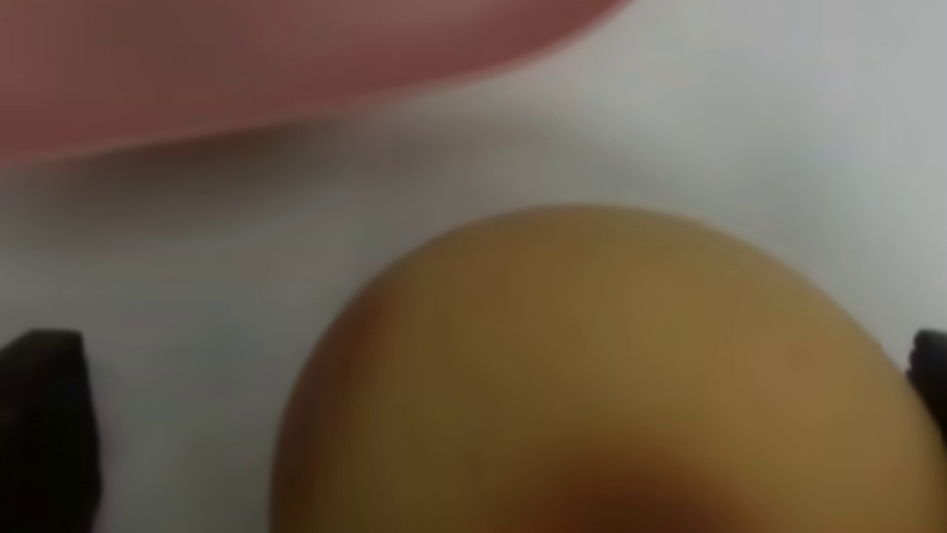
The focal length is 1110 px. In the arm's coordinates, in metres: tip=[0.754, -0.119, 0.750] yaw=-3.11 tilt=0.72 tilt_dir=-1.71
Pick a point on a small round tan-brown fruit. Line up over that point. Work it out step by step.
Small round tan-brown fruit: at (616, 393)
Where the gripper would land: (507, 428)
Error right in the picture ≈ 0.001 m
Error up in the picture ≈ 0.001 m
Picture right, in the arm's axes = (cos(yaw), sin(yaw)) = (cos(-3.11), sin(-3.11)) = (-1.000, -0.032)
Picture up, in the arm's axes = (-sin(yaw), cos(yaw)) = (0.032, -1.000)
Move = error right * picture right + error up * picture up = 0.001 * (-1.000, -0.032) + 0.001 * (0.032, -1.000) = (-0.001, -0.001) m
New position = tip + move = (0.754, -0.119) + (-0.001, -0.001) = (0.753, -0.120) m
Distance to move = sqrt((-0.001)^2 + (-0.001)^2) = 0.001 m
Lined up before the move (within 0.02 m)? 0.001 < 0.02, so yes
